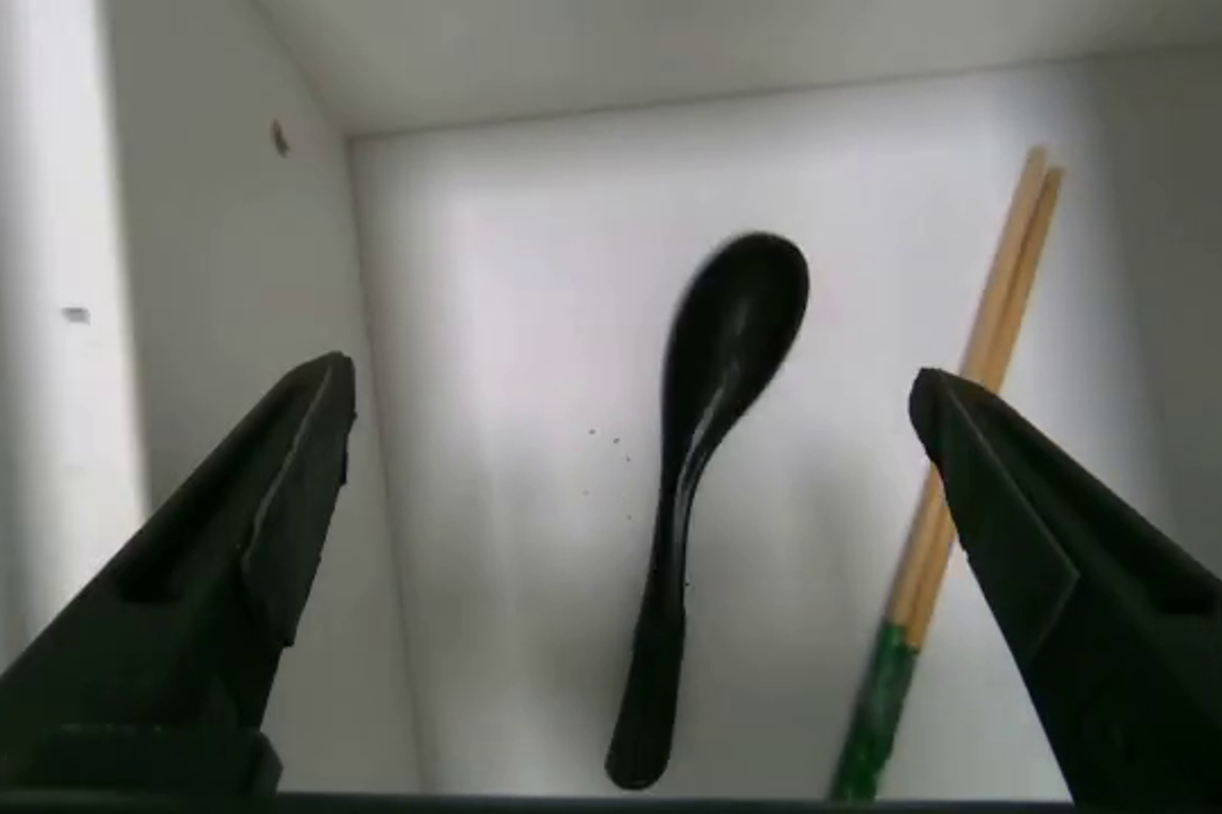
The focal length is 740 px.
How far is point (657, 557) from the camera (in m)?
0.227
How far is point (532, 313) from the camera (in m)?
0.240
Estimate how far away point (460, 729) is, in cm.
23.0
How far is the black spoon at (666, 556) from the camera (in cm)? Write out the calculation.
Real span: about 16.6 cm
Edge pixels: (611, 739), (764, 233)
Span in pixels = sqrt((764 - 611)^2 + (739 - 233)^2) = 529 px
Depth = focal length * real span / span in pixels = 740 * 16.6 / 529 = 23.2 cm
